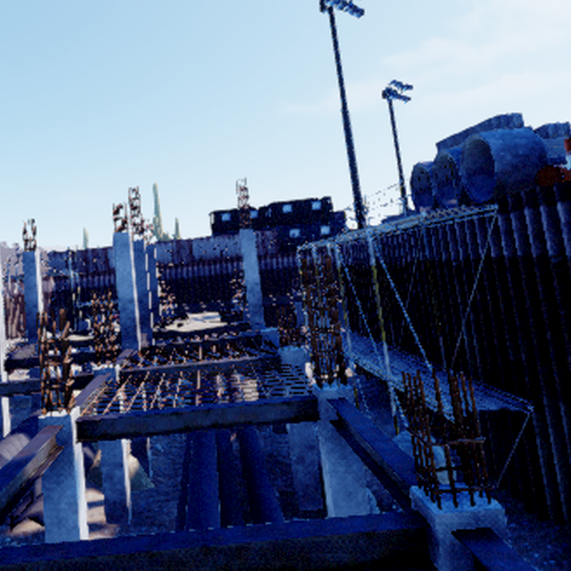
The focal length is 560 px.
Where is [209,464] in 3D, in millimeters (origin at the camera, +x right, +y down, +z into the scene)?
(-1922, 4105, 13753)

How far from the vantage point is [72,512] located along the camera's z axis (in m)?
9.89

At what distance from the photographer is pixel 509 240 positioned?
12.4m

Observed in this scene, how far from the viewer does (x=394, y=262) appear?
763 inches

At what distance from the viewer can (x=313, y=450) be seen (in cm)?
1559

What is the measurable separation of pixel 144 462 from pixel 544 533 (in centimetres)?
1228

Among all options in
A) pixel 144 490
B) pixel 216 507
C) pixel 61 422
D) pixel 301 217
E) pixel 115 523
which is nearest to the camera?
pixel 61 422

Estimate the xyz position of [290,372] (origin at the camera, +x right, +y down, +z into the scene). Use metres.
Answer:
(0.00, 2.00, 14.15)

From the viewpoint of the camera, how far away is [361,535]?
572cm

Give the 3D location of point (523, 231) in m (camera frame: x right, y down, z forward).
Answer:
(4.53, -1.17, 11.90)

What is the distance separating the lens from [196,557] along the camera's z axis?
5.50 metres

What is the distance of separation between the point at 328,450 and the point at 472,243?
6272mm

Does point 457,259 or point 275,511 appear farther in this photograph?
point 457,259

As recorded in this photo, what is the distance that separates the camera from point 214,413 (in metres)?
10.5

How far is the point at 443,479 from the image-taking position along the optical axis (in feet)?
49.2

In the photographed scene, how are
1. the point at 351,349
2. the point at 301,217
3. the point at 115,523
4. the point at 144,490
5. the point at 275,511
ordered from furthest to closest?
1. the point at 301,217
2. the point at 351,349
3. the point at 144,490
4. the point at 115,523
5. the point at 275,511

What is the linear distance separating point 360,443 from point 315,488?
23.2 feet

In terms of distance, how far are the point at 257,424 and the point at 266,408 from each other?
1.03ft

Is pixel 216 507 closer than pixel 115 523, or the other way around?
pixel 216 507

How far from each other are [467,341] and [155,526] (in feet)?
29.9

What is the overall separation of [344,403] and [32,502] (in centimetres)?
896

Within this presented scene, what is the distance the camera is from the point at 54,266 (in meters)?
49.6

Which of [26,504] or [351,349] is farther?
[351,349]
